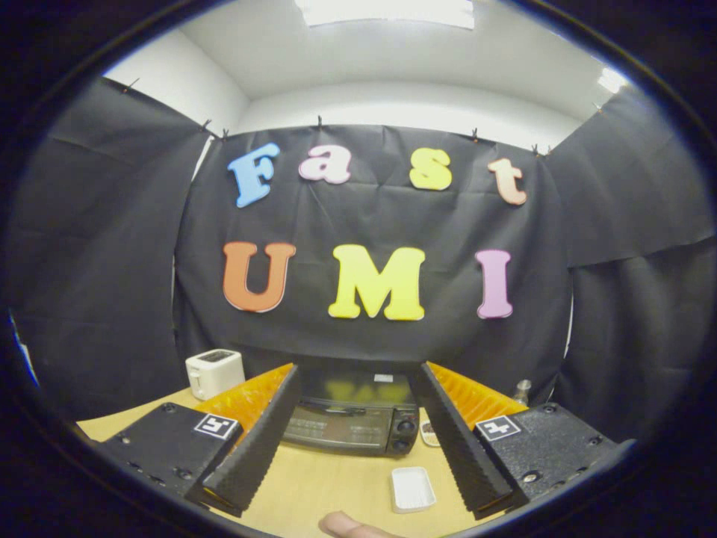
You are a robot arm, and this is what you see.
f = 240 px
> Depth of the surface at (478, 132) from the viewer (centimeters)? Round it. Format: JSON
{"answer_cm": 105}
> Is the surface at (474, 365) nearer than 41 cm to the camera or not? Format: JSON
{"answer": false}
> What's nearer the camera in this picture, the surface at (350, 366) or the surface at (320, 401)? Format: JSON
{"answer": "surface at (320, 401)"}
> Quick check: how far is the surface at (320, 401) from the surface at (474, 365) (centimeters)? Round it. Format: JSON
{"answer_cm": 64}
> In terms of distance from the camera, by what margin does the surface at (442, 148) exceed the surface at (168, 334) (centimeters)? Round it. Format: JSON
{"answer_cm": 21}
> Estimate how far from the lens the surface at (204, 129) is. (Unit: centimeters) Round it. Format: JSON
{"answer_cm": 89}
